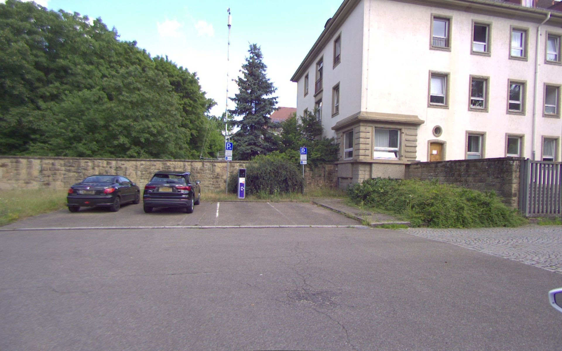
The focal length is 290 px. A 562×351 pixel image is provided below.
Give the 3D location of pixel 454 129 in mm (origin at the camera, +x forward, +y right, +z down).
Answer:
(18647, 11070, -3010)

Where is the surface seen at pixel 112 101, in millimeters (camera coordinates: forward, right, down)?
(26277, -15590, -6648)

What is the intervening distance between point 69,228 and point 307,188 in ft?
41.8

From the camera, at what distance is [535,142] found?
1996cm

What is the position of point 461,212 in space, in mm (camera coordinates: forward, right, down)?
(10255, 6343, 1207)

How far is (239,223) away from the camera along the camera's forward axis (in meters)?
9.23

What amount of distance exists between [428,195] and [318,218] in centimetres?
426

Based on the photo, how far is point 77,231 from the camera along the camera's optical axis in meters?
7.36

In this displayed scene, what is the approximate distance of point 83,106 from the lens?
25862 mm

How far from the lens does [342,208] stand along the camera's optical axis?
12.2 m

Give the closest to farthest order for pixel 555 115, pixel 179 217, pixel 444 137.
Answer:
pixel 179 217
pixel 444 137
pixel 555 115

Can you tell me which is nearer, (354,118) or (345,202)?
(345,202)

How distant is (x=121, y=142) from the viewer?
92.1 feet

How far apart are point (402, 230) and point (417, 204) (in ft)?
8.42

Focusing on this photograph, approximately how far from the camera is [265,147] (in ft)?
69.5

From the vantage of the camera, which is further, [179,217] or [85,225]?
[179,217]

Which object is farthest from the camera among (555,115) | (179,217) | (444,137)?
(555,115)

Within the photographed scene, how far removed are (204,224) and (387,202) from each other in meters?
7.70

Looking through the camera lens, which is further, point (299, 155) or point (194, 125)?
point (194, 125)

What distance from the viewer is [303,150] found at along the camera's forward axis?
59.6 feet

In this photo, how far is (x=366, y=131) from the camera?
57.2ft

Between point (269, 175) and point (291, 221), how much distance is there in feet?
24.0

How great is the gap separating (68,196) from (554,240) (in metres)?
14.9
